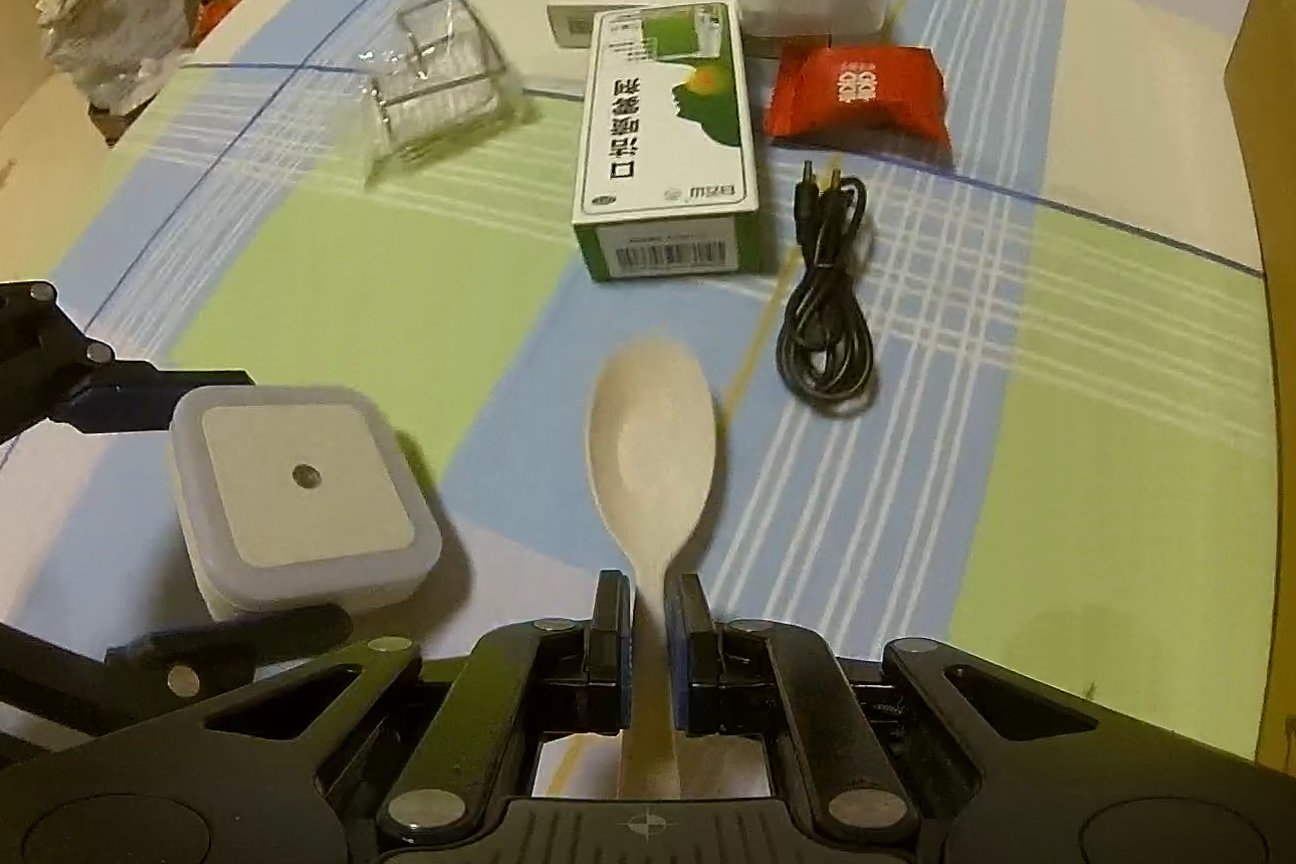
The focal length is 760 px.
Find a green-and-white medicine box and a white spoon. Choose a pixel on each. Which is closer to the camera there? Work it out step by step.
Green-and-white medicine box: at (667, 186), depth: about 22.0 cm
White spoon: at (661, 453), depth: about 17.9 cm
Compare the depths: 17.9 < 22.0
Answer: white spoon
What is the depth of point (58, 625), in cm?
20.7
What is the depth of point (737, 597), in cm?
18.7
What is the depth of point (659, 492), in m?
0.17
